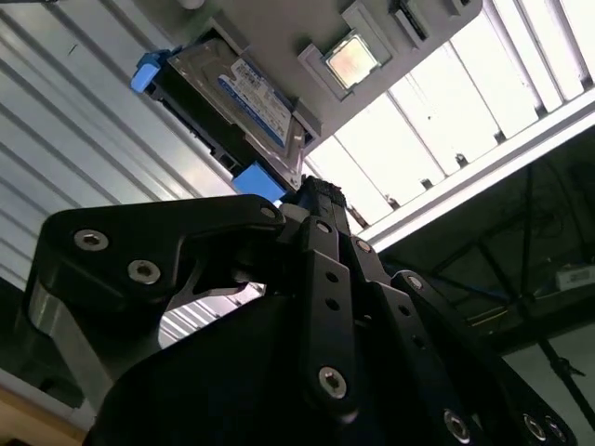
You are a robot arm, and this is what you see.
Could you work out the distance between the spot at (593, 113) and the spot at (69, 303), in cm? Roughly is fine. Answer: ~43 cm
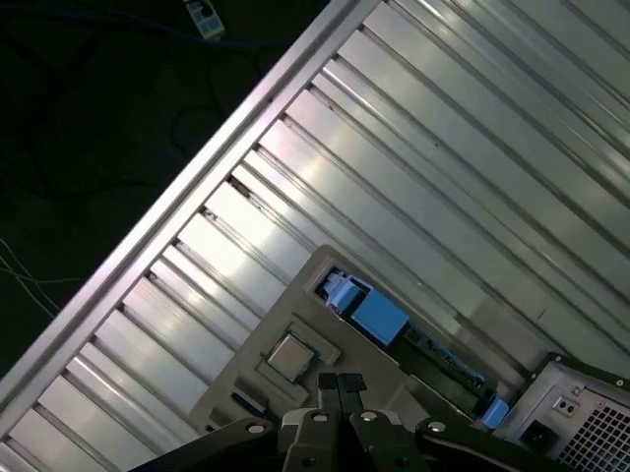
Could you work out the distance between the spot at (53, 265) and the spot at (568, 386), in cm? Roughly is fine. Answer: ~131 cm
